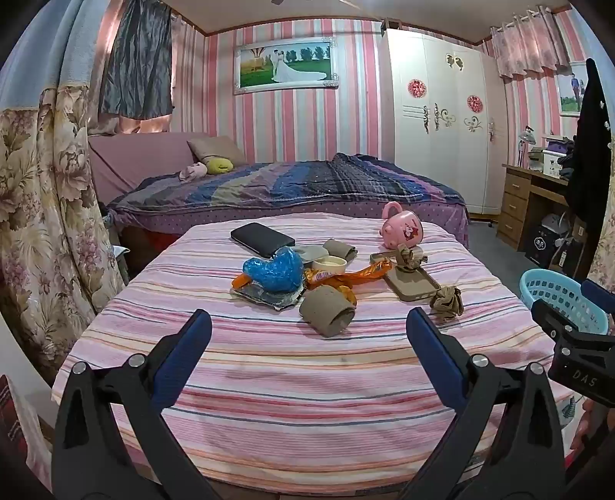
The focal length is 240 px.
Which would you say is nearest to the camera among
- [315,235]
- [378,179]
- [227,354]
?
[227,354]

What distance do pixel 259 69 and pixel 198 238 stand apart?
2.93 metres

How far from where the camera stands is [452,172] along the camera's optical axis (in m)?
2.17

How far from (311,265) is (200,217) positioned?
0.90 meters

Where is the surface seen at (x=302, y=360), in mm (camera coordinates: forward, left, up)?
(236, 5, -125)

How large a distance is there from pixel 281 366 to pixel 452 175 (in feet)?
8.87

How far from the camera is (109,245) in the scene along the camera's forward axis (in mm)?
474

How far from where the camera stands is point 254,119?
2.71 meters

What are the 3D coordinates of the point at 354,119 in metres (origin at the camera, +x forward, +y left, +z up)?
(2.631, -0.593, 1.567)

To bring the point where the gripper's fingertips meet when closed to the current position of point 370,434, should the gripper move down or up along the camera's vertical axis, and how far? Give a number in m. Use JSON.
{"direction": "down", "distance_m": 0.126}

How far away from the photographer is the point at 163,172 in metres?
1.81

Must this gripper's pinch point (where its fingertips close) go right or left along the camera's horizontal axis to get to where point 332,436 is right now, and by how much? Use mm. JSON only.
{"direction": "right", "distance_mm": 21}

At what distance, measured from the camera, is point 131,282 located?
0.37 meters

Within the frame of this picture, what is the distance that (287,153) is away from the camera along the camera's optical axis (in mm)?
2862

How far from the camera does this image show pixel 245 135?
2.79 metres

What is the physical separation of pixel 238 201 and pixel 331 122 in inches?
84.61

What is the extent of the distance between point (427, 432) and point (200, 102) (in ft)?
11.63

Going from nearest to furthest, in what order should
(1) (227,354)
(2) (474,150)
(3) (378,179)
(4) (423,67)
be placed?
(1) (227,354), (3) (378,179), (4) (423,67), (2) (474,150)

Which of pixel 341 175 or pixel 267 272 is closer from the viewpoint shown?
pixel 267 272

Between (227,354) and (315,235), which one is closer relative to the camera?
(227,354)

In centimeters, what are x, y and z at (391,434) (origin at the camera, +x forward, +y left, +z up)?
(14.5, -7.1, -16.1)

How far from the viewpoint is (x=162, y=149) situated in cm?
180.2

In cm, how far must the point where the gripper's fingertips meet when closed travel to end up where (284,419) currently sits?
12.6

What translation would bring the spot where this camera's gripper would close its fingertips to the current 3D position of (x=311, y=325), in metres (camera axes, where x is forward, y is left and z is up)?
(0.158, -0.005, -0.066)

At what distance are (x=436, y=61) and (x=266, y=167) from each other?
222.8 cm

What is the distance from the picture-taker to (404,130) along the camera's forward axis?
2.08 m

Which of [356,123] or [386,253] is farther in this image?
[356,123]
